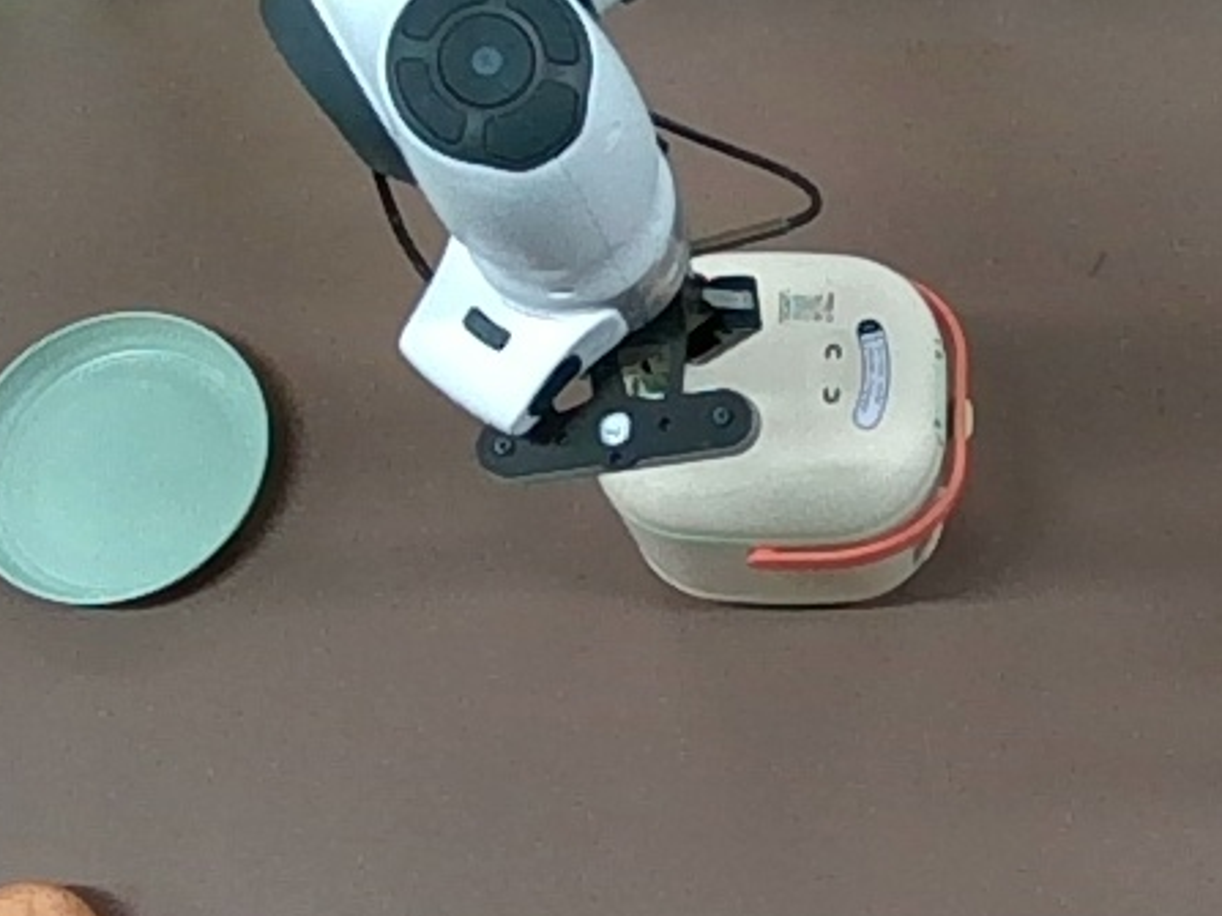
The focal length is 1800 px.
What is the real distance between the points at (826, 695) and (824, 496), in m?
0.20
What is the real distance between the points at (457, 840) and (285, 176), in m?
0.48
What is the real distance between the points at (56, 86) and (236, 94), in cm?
12.8
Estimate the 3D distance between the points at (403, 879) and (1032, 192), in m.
0.60
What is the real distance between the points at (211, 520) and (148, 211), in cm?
24.2
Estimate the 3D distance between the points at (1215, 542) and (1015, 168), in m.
0.29
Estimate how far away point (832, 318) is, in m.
0.96
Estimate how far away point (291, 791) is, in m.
1.08
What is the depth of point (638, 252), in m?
0.70
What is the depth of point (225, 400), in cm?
116.7
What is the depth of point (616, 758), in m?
1.09
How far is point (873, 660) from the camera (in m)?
1.10
